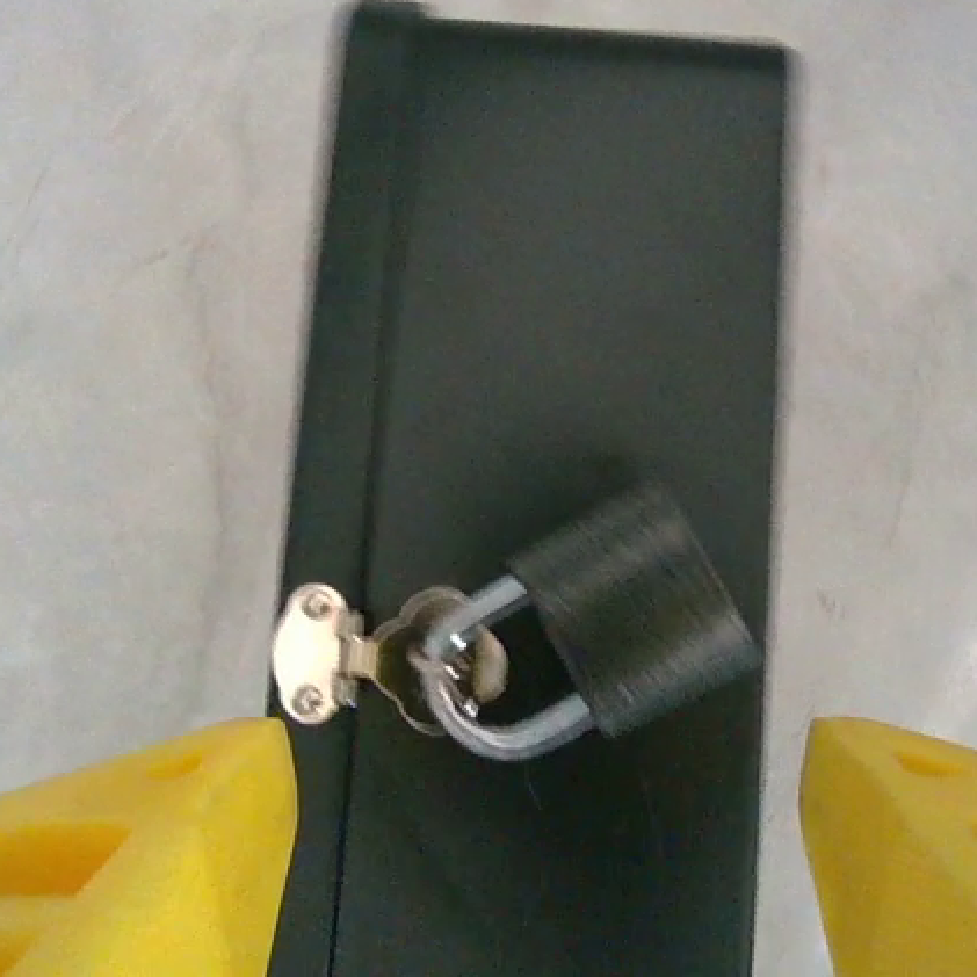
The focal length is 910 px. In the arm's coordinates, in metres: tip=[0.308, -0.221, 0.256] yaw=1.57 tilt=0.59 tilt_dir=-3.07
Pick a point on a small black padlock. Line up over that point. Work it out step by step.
Small black padlock: pixel (637, 606)
Where the gripper would land: (562, 688)
Offset right in the picture ~ 0.012 m
Offset up in the picture ~ 0.013 m
Picture right, in the arm's axes = (cos(yaw), sin(yaw)) = (cos(1.57), sin(1.57)) = (0.001, 1.000)
Picture up, in the arm's axes = (-sin(yaw), cos(yaw)) = (-1.000, 0.001)
Move = offset right * picture right + offset up * picture up = 0.012 * (0.001, 1.000) + 0.013 * (-1.000, 0.001) = (-0.013, 0.012) m
New position = tip + move = (0.308, -0.221) + (-0.013, 0.012) = (0.295, -0.209) m
Distance to move = sqrt((-0.013)**2 + 0.012**2) = 0.018 m
Already lined up (within 0.02 m)? 0.018 < 0.02, so yes
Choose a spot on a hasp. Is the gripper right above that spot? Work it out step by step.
Hasp: pixel (314, 655)
Where the gripper would land: (562, 688)
Offset right in the picture ~ -0.042 m
Offset up in the picture ~ 0.005 m
Picture right, in the arm's axes = (cos(yaw), sin(yaw)) = (cos(1.57), sin(1.57)) = (0.001, 1.000)
Picture up, in the arm's axes = (-sin(yaw), cos(yaw)) = (-1.000, 0.001)
Move = offset right * picture right + offset up * picture up = -0.042 * (0.001, 1.000) + 0.005 * (-1.000, 0.001) = (-0.005, -0.042) m
New position = tip + move = (0.308, -0.221) + (-0.005, -0.042) = (0.303, -0.263) m
Distance to move = sqrt((-0.005)**2 + (-0.042)**2) = 0.042 m
Lined up (within 0.02 m)? 0.042 >= 0.02, so no
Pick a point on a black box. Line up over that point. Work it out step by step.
Black box: pixel (555, 281)
Where the gripper would land: (562, 688)
Offset right in the picture ~ -0.001 m
Offset up in the picture ~ 0.069 m
Picture right, in the arm's axes = (cos(yaw), sin(yaw)) = (cos(1.57), sin(1.57)) = (0.001, 1.000)
Picture up, in the arm's axes = (-sin(yaw), cos(yaw)) = (-1.000, 0.001)
Move = offset right * picture right + offset up * picture up = -0.001 * (0.001, 1.000) + 0.069 * (-1.000, 0.001) = (-0.069, -0.001) m
New position = tip + move = (0.308, -0.221) + (-0.069, -0.001) = (0.239, -0.222) m
Distance to move = sqrt((-0.069)**2 + (-0.001)**2) = 0.069 m
Already lined up (within 0.02 m)? 0.069 >= 0.02, so no
